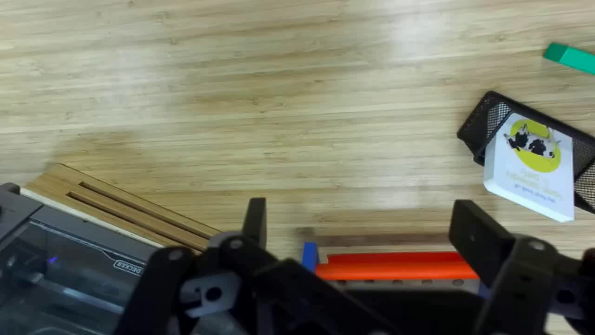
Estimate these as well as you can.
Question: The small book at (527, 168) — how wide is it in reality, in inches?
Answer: Around 3.7 in across.

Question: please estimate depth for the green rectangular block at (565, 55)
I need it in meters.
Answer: 0.315 m.

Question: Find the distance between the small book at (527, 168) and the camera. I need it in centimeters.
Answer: Depth: 33.3 cm.

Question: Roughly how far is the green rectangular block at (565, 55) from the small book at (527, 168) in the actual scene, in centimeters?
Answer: Straight line: 10.8 cm.

